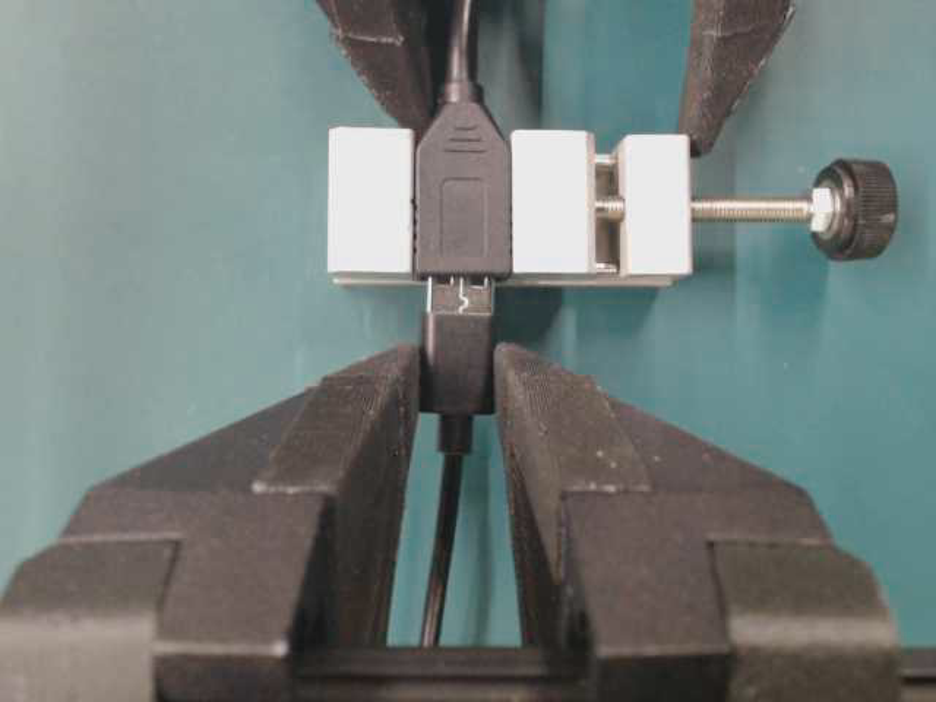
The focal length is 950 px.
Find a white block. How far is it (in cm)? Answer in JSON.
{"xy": [369, 160], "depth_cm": 15.5}
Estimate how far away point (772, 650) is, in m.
0.069
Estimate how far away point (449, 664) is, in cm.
7.5
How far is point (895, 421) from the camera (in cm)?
18.6
